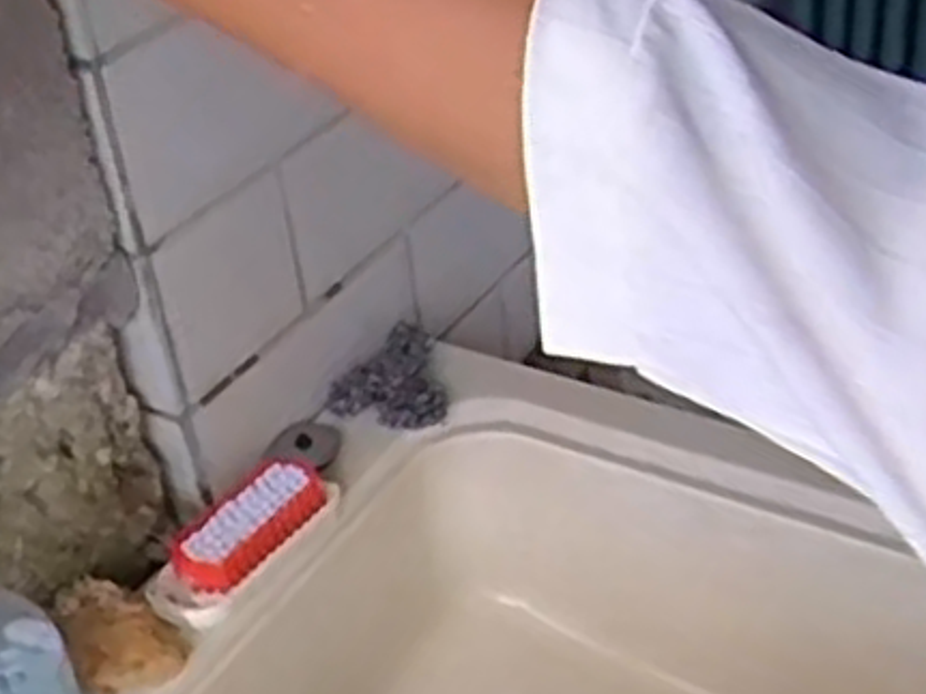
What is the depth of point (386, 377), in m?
0.961
